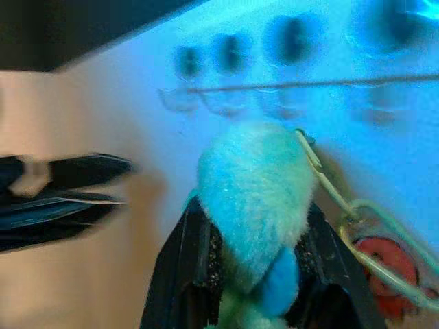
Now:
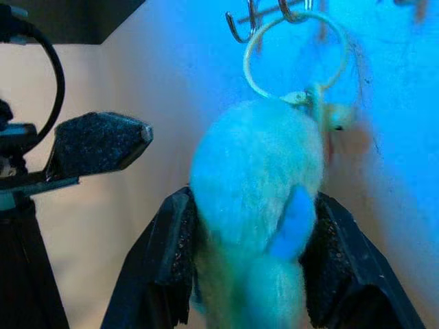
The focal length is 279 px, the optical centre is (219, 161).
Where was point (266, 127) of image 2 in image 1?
moved
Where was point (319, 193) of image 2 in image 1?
on the gripper
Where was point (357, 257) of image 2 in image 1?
on the gripper
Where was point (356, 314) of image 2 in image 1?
on the gripper
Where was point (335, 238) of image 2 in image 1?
on the gripper
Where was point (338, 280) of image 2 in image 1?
on the gripper
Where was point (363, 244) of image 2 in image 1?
on the gripper
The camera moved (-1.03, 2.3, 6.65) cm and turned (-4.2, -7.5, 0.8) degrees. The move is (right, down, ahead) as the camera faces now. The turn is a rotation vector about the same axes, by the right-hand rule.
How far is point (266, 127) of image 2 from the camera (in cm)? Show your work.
Same point in image 1: it moved, so can't triangulate
Depth ≈ 8.5 cm
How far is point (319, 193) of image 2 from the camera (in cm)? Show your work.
Same point in image 1: it moves with the camera, so can't triangulate
Depth ≈ 9.0 cm
